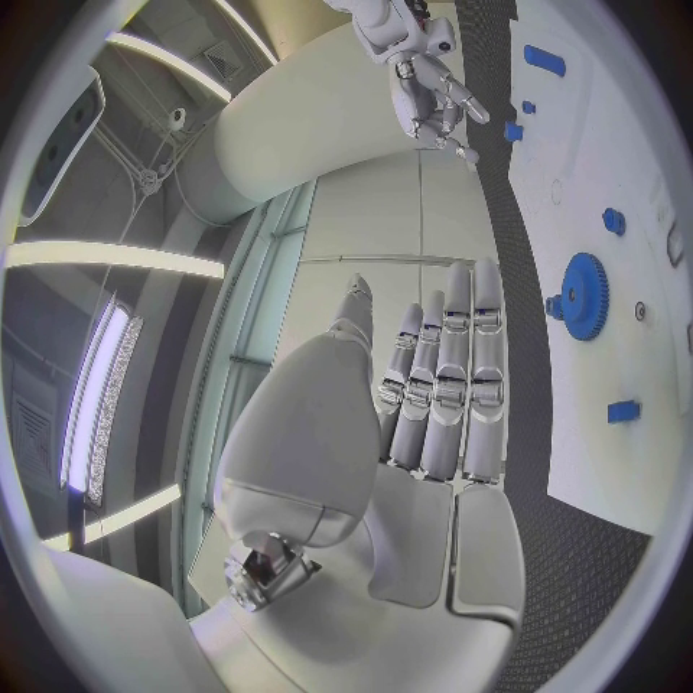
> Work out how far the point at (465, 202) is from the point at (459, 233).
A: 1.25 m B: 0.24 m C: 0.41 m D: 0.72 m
B
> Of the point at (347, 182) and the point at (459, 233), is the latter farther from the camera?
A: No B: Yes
A
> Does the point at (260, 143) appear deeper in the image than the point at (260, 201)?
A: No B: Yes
A
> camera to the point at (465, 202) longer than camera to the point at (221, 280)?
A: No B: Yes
A
